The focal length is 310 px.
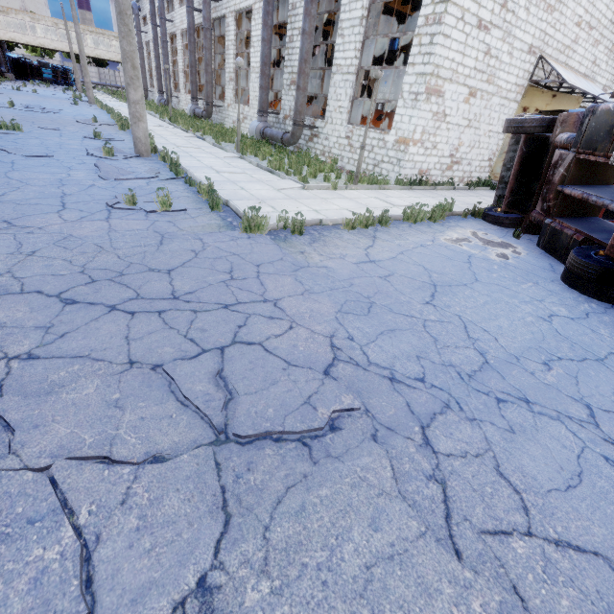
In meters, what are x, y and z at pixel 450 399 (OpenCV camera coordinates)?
(1.32, 0.85, 2.83)

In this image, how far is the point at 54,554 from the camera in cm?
150

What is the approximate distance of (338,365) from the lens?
302 cm

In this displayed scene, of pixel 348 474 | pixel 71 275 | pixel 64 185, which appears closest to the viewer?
pixel 348 474

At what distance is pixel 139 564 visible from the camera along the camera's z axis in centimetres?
155

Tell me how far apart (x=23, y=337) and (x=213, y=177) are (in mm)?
7753

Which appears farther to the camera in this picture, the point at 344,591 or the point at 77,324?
the point at 77,324

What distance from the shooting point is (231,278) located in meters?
4.18

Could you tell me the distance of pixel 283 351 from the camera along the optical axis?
121 inches

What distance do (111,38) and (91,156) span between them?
182ft

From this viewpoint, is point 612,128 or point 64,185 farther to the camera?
point 64,185

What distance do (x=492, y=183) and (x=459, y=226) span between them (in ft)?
30.5

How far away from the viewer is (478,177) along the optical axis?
14.8 m

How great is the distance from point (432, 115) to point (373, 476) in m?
13.2

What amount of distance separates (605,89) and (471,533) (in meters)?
26.0

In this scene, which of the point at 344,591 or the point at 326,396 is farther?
the point at 326,396

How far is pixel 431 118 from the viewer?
1147 centimetres

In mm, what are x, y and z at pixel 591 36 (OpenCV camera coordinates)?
(13109, -12446, 14148)

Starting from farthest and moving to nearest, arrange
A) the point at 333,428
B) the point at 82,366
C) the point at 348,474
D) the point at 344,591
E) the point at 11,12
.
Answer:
the point at 11,12 → the point at 82,366 → the point at 333,428 → the point at 348,474 → the point at 344,591

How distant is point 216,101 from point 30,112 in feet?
44.8

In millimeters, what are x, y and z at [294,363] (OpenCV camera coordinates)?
(-125, 541, 2957)

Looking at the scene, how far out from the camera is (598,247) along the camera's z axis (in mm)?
5789

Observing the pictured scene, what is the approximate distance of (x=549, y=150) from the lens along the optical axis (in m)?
7.57
